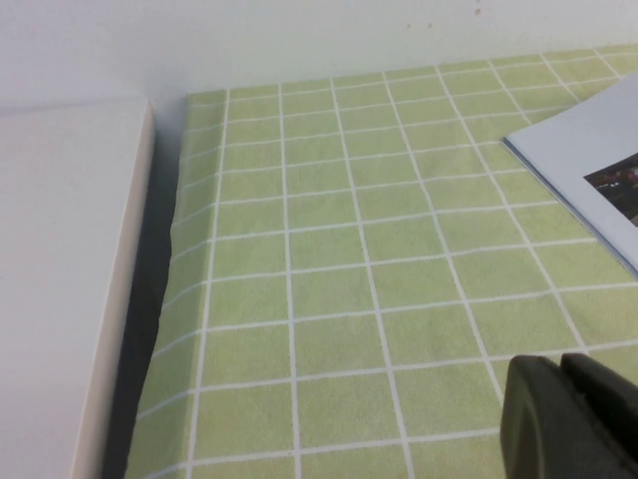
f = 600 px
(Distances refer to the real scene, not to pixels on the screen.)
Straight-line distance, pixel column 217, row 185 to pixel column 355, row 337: 7.4 inches.
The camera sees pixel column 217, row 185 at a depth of 18.0 inches.
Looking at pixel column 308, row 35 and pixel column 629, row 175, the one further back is pixel column 308, row 35.
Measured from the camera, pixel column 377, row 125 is 19.8 inches away.
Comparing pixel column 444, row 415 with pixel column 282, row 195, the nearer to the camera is pixel column 444, row 415.
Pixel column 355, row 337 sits 13.0 inches from the camera.
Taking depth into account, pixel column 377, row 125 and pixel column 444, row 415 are 11.1 inches apart.
